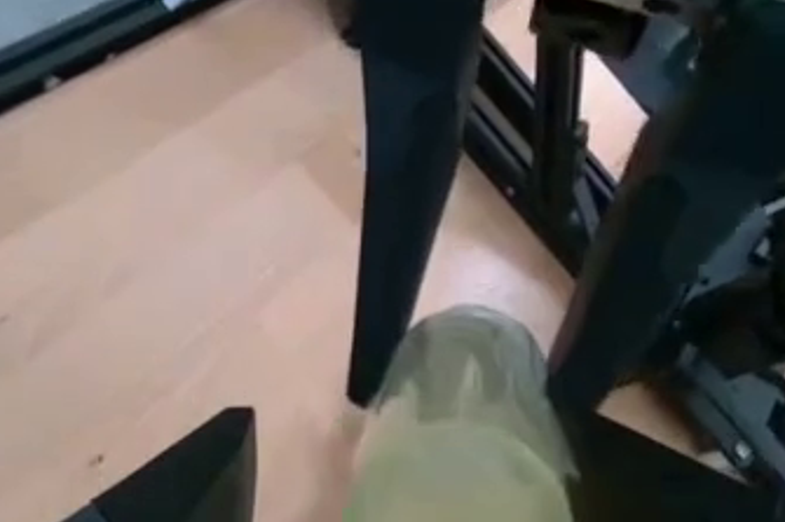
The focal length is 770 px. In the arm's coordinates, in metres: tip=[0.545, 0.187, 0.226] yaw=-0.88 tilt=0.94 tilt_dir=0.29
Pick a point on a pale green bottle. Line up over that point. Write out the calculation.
Pale green bottle: at (455, 516)
Where the gripper would land: (394, 458)
Gap right in the picture ≈ -0.009 m (measured parallel to the ground, though from here the point appears right of the landing spot)
Gap up in the picture ≈ -0.015 m
Picture right, in the arm's axes = (cos(yaw), sin(yaw)) = (cos(-0.88), sin(-0.88)) = (0.637, -0.771)
Picture up, in the arm's axes = (-sin(yaw), cos(yaw)) = (0.771, 0.637)
Move = gap right · picture right + gap up · picture up = -0.009 · (0.637, -0.771) + (-0.015) · (0.771, 0.637) = (-0.017, -0.003) m
Goal = tip + move = (0.545, 0.187) + (-0.017, -0.003) = (0.528, 0.184) m
Length of the move = √((-0.017)² + (-0.003)²) = 0.017 m
Lined up to begin with (within 0.02 m)? 0.017 < 0.02, so yes
